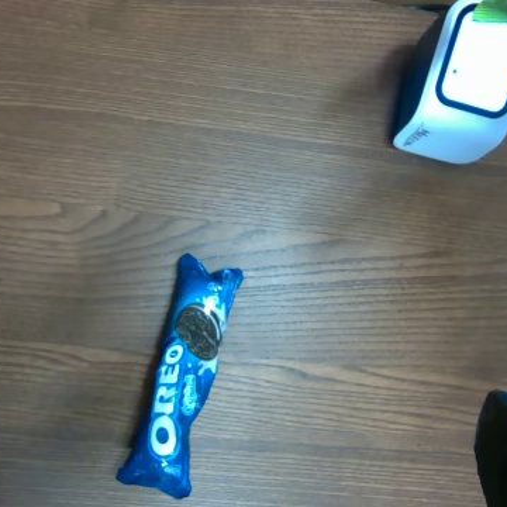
If the end effector travels 36 cm straight along where it's pointed, does it stop short of the blue Oreo pack?

no

Sideways, where's the blue Oreo pack compared to the fingertips?

left by 5.6 cm

